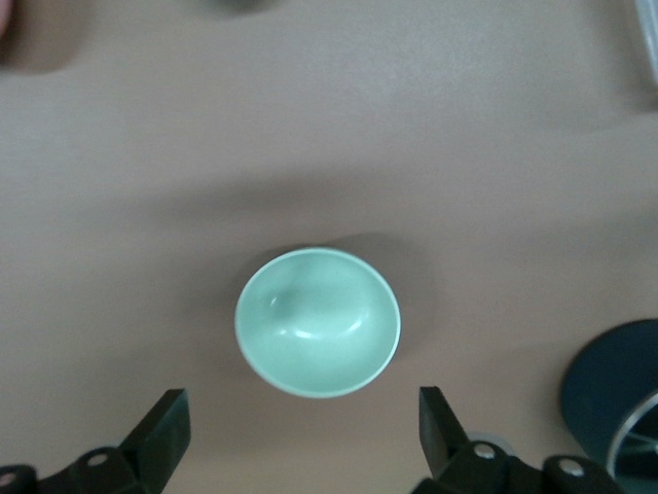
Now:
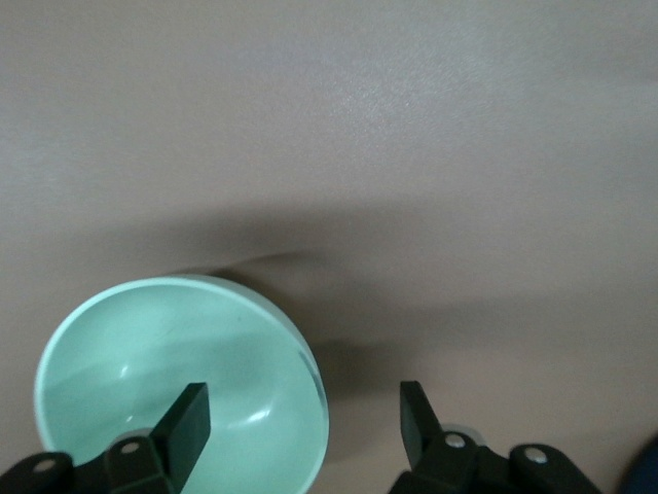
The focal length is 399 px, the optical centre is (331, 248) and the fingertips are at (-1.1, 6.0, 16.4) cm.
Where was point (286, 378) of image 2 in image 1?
[373, 302]
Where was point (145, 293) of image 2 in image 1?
[287, 261]
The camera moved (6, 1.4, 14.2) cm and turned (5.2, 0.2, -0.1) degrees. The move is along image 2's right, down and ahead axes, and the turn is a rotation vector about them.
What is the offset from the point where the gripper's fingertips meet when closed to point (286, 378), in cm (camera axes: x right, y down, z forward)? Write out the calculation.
Same point in image 1: (373, 302)
Lens distortion: small
Without the rotation = (373, 302) rotated by (-5.2, -0.2, 0.1) degrees = (372, 339)
Disparity in x = 372 - 286 = 86 px
Pixels from centre = 372 - 331 = 41 px
Depth = (focal length * move right - pixels from centre * move ahead) / disparity = (399 * 6 - 41 * 14.2) / 86 = (2394 - 582.2) / 86 = 1811.8 / 86 = 21.1 cm
Right of the camera = (x - centre x) * depth / focal length = (286 - 331) * 21.1 / 399 = -2.4 cm
Down from the camera = (y - centre y) * depth / focal length = (378 - 248) * 21.1 / 399 = 6.9 cm
From the fingertips = (right, down, depth) - fingertips = (-2.4, 6.9, 21.1) - (-1.1, 6.0, 16.4) = (-1.3, 0.9, 4.7) cm
Would closing now pinch that exact spot? no
